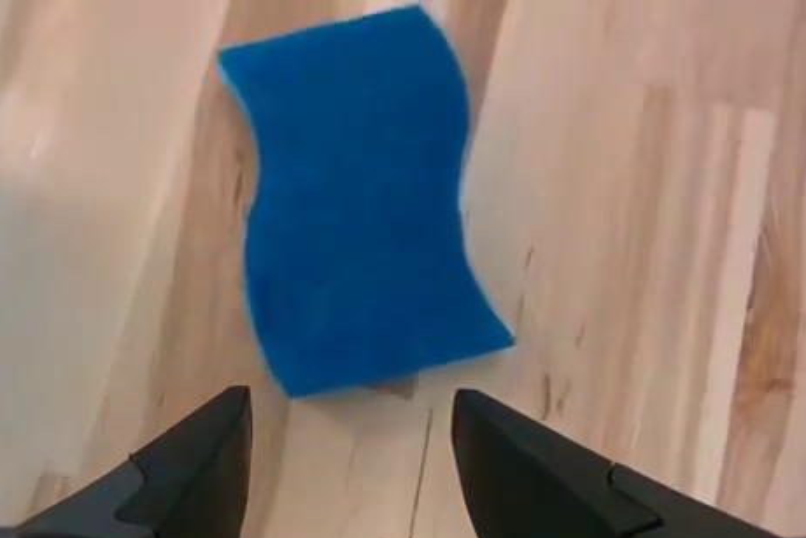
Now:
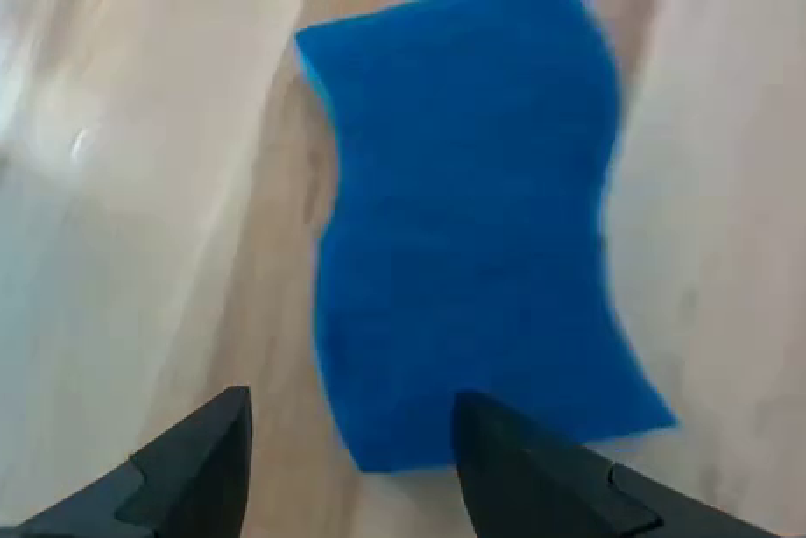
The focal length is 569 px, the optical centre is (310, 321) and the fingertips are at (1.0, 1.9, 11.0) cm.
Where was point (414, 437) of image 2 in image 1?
[327, 365]
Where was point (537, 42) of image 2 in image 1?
[408, 59]
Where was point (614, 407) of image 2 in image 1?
[470, 332]
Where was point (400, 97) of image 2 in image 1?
[305, 104]
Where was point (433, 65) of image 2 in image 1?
[330, 78]
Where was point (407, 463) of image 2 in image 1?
[324, 387]
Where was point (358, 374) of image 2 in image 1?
[283, 319]
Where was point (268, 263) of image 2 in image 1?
[205, 240]
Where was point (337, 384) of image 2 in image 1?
[267, 331]
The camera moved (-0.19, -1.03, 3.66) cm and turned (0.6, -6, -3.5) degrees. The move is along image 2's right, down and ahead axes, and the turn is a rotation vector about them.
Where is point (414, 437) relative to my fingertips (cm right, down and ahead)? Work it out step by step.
In image 1: (327, 365)
Lens distortion: small
Without the rotation = (327, 365) rotated by (-0.6, 6, 3.5) degrees = (384, 374)
Disparity in y = 374 - 437 = -63 px
Pixels from centre = 374 - 321 = 53 px
Depth = (focal length * move down - pixels from centre * move ahead) / disparity = (569 * (-1.03) - 53 * 3.66) / (-63) = (-586.07 - 193.98) / (-63) = -780.05 / (-63) = 12.4 cm
Right of the camera = (x - centre x) * depth / focal length = (414 - 310) * 12.4 / 569 = 2.3 cm
Down from the camera = (y - centre y) * depth / focal length = (437 - 321) * 12.4 / 569 = 2.5 cm
From the fingertips = (right, down, depth) - fingertips = (2.3, 2.5, 12.4) - (1.0, 1.9, 11.0) = (1.3, 0.6, 1.4) cm
Between the fingers? maybe
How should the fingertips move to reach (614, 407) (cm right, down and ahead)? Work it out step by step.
In image 1: (470, 332)
Lens distortion: small
Without the rotation = (470, 332) rotated by (-0.6, 6, 3.5) degrees = (535, 350)
Disparity in x = 535 - 614 = -79 px
Pixels from centre = 535 - 310 = 225 px
Depth = (focal length * move right - pixels from centre * move ahead) / disparity = (569 * (-0.19) - 225 * 3.66) / (-79) = (-108.11 - 823.5) / (-79) = -931.61 / (-79) = 11.8 cm
Right of the camera = (x - centre x) * depth / focal length = (614 - 310) * 11.8 / 569 = 6.3 cm
Down from the camera = (y - centre y) * depth / focal length = (407 - 321) * 11.8 / 569 = 1.8 cm
From the fingertips = (right, down, depth) - fingertips = (6.3, 1.8, 11.8) - (1.0, 1.9, 11.0) = (5.3, -0.1, 0.8) cm
Between the fingers? no
